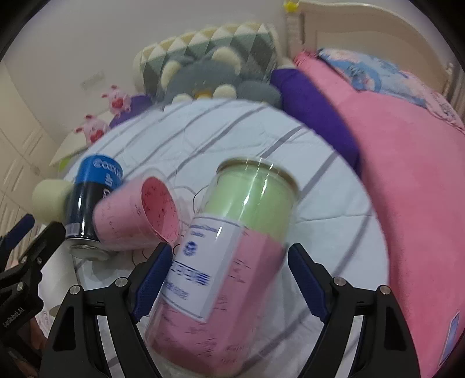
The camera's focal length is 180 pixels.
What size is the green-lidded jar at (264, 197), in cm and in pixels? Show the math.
Real size: about 5.4 cm
Edge pixels: (214, 178), (292, 208)
Size in the image = sqrt((292 - 214)^2 + (208 - 178)^2) = 84 px
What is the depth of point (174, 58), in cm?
59.3
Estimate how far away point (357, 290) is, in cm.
6.2
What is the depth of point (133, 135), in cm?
26.2
